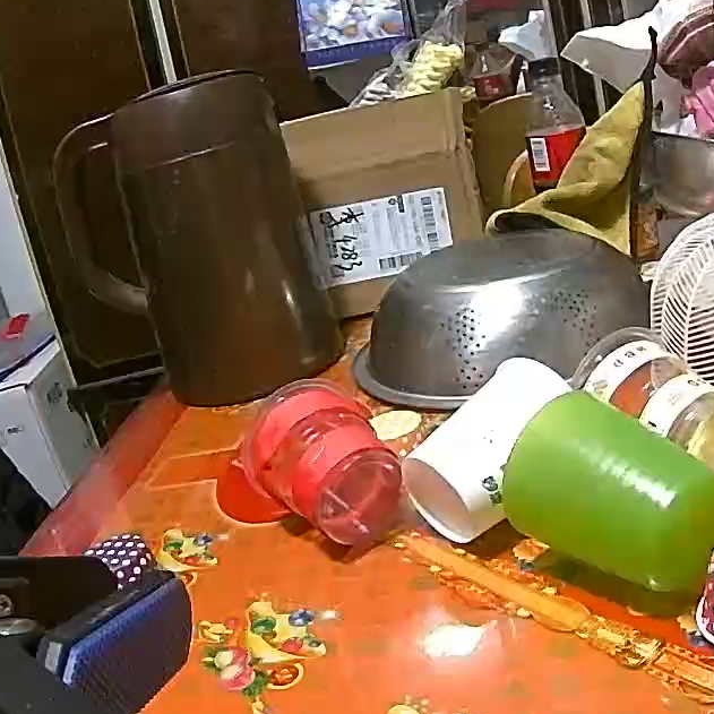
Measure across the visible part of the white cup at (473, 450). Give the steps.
Actual size ~ 9.8 cm
Opposite edges: (433, 531), (520, 358)
Apparent size = sqrt((520 - 433)**2 + (531 - 358)**2) = 194 px
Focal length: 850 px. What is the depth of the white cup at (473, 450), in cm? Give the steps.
Distance from the camera = focal length * actual size / apparent size = 850 * 9.8 / 194 = 42.9 cm
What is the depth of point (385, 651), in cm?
35.6
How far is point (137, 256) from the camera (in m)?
0.661
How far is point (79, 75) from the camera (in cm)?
115.6
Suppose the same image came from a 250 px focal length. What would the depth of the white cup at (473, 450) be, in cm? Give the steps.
Distance from the camera = focal length * actual size / apparent size = 250 * 9.8 / 194 = 12.6 cm
